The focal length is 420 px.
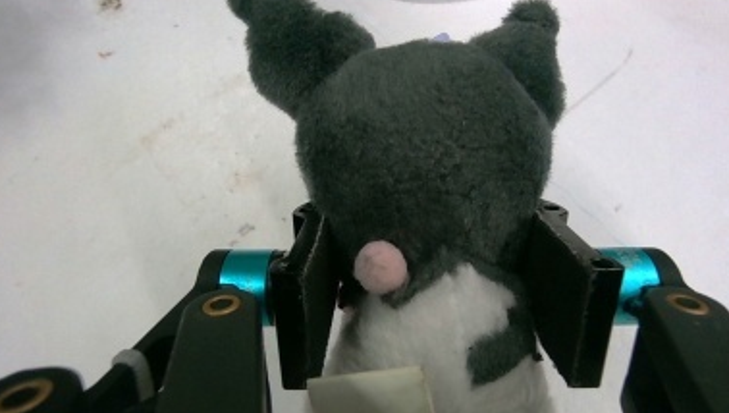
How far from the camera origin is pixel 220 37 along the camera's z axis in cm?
28.8

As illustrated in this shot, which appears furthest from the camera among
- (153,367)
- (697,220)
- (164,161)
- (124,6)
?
(124,6)

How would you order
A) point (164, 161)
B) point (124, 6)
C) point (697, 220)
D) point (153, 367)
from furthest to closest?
point (124, 6) > point (164, 161) > point (697, 220) > point (153, 367)

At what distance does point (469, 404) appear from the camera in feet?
0.258

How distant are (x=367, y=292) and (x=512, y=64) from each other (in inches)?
2.31

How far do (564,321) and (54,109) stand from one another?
0.332 meters

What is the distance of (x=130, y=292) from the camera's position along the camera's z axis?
21.7 cm

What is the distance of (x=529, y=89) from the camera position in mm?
91

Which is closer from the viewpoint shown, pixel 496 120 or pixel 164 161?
pixel 496 120

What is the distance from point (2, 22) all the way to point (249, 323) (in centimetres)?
41.3

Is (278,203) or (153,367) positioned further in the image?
(278,203)

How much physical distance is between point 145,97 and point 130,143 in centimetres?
3.5

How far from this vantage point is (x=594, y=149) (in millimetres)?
211

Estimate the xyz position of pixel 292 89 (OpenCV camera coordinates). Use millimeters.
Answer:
(-16, -27, 97)

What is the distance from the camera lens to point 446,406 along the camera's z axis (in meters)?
0.078

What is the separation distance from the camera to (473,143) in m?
0.082

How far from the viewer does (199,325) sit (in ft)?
0.212

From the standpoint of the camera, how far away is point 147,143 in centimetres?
25.8

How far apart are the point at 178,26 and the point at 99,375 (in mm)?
230

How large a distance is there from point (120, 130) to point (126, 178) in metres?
0.038

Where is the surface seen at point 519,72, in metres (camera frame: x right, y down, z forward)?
(0.034, -0.029, 0.090)

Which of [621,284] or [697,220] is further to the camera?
[697,220]

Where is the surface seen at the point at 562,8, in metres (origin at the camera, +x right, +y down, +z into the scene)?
(0.121, -0.121, 0.253)
